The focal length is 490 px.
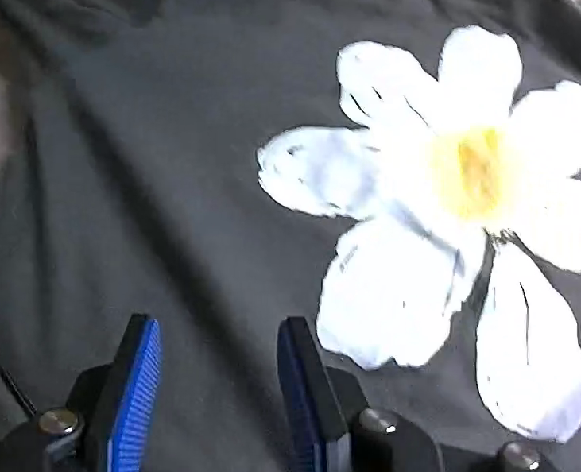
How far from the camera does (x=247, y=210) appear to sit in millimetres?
240

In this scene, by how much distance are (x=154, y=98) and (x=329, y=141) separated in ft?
0.345

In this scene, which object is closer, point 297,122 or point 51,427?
point 51,427

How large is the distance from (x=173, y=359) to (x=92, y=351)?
40 millimetres

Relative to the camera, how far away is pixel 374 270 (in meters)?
0.226

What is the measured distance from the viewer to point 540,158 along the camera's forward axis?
9.58 inches

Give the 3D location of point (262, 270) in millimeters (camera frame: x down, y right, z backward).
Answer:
(16, -13, -228)

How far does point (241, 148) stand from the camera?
253 millimetres

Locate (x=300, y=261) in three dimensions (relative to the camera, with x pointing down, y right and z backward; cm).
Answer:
(1.2, 0.5, -22.9)

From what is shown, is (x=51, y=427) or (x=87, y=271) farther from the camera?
(x=87, y=271)

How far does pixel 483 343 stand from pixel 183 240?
0.496 feet

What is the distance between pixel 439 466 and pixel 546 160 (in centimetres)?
22.2

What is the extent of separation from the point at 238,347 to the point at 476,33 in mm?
234

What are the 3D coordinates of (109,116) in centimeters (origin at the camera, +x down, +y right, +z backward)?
(-7.0, -10.5, -26.6)

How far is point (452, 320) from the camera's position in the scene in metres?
0.214

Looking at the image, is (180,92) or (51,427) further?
(180,92)

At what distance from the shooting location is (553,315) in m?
0.212

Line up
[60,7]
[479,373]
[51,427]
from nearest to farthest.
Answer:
[51,427]
[479,373]
[60,7]

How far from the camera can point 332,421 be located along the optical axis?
83 mm

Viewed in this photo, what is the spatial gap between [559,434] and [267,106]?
0.227 metres

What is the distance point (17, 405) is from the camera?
205 mm

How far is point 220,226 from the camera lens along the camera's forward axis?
237 millimetres

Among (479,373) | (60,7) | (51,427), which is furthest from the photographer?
(60,7)
